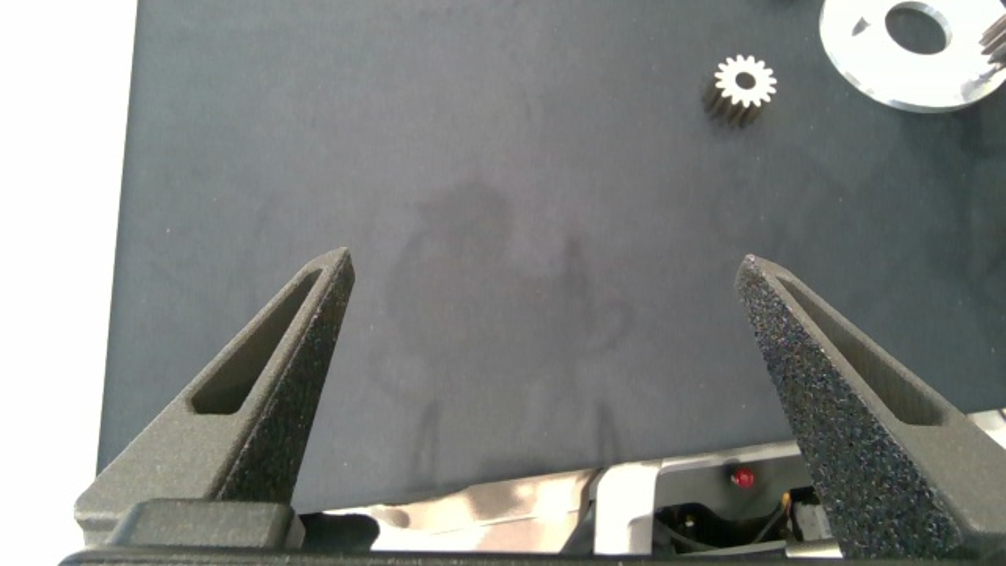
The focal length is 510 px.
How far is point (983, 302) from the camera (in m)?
0.34
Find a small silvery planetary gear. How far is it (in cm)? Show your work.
Position in the image: (742, 87)
Edges: (714, 78), (767, 102)
Apparent size = √((767 - 714)² + (102 - 78)²) = 58 px
Physical size ≈ 4.0 cm
Distance from the camera = focal length · physical size / apparent size = 510 · 4.0 / 58 = 35.2 cm
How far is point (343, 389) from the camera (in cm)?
32.0
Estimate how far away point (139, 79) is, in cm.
38.3
